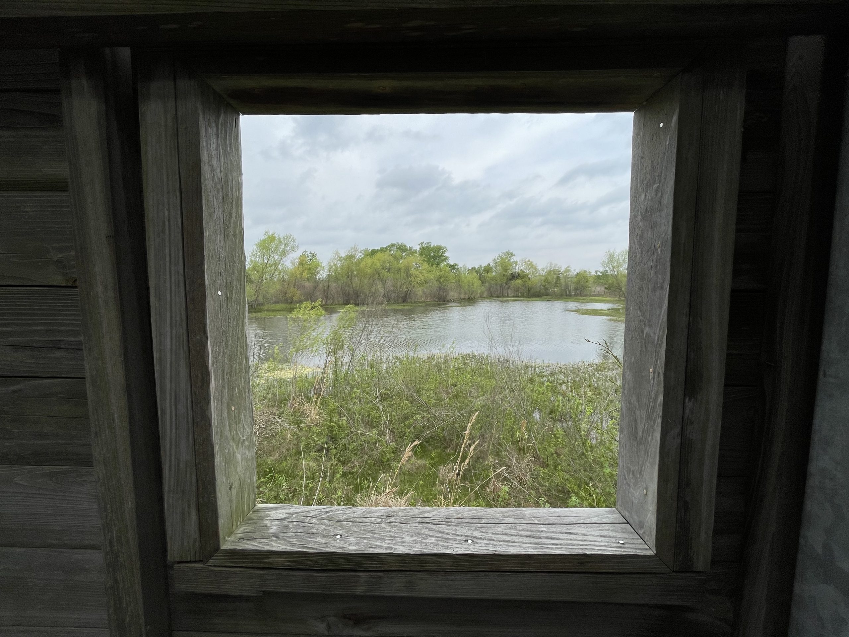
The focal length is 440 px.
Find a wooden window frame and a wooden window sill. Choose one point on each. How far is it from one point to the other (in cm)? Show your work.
Wooden window frame: pixel (651, 361), depth ≈ 54.3 cm
Wooden window sill: pixel (435, 538), depth ≈ 56.6 cm
Offset in the image plane ≈ 35.3 cm
Depth offset = 56.6 - 54.3 = 2.3 cm
Total distance = √(offset in the image plane² + depth offset²) = √(35.3² + 2.3²) = 35.4 cm
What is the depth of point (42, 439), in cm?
56.9
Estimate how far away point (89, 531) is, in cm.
57.8
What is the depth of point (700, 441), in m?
0.511
